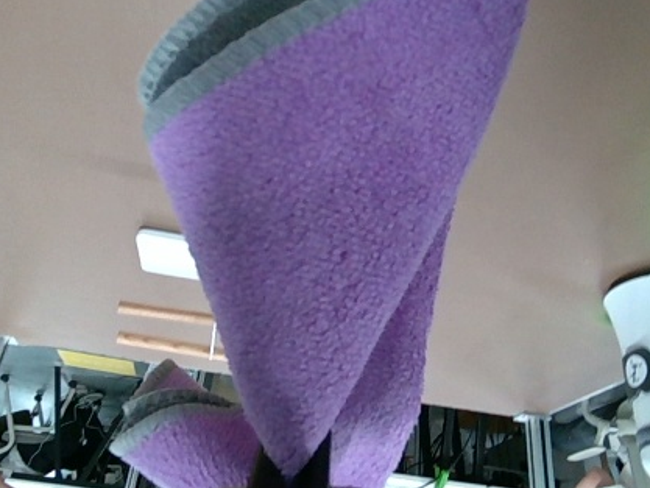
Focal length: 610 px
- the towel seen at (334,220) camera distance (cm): 12
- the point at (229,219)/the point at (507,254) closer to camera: point at (229,219)
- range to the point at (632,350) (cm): 73
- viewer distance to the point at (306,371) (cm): 13
